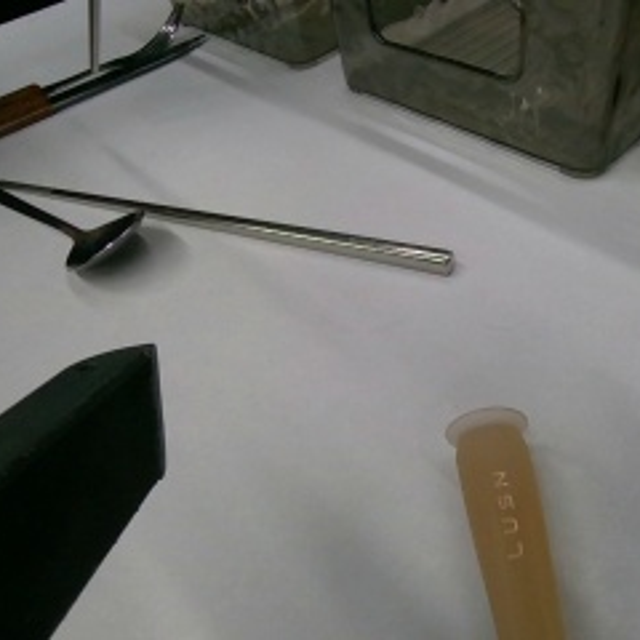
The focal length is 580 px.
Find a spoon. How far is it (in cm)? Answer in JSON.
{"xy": [97, 241], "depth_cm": 23.1}
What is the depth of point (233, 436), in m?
0.170
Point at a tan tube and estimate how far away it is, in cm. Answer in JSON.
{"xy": [486, 433], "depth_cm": 14.6}
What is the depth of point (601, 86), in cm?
19.8
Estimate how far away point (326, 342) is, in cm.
18.9
